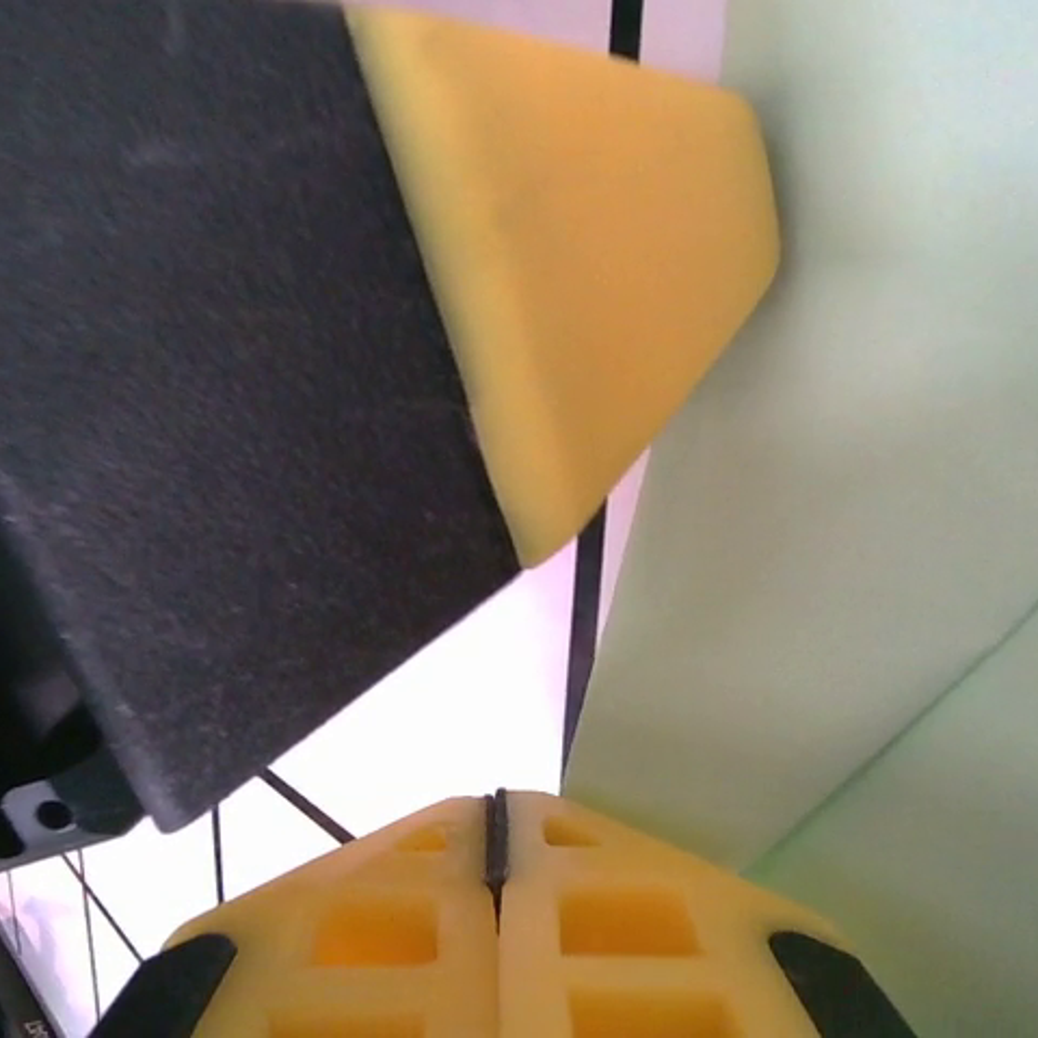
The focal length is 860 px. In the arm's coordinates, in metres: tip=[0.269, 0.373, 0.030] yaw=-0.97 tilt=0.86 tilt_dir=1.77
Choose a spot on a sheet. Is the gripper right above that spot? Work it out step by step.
Sheet: pixel (913, 433)
Going straight down, the gripper lands at: (602, 790)
Error right in the image: about 0.035 m
Error up in the image: about 0.044 m
Image right, in the arm's axes = (cos(yaw), sin(yaw)) = (cos(-0.97), sin(-0.97)) = (0.565, -0.825)
Image up, in the arm's axes = (-sin(yaw), cos(yaw)) = (0.825, 0.565)
Move = error right * image right + error up * image up = 0.035 * (0.565, -0.825) + 0.044 * (0.825, 0.565) = (0.056, -0.004) m
Target = tip + move = (0.269, 0.373) + (0.056, -0.004) = (0.325, 0.369) m
Length of the move = sqrt(0.056^2 + (-0.004)^2) = 0.056 m
Lined up (within 0.02 m)? 0.056 >= 0.02, so no
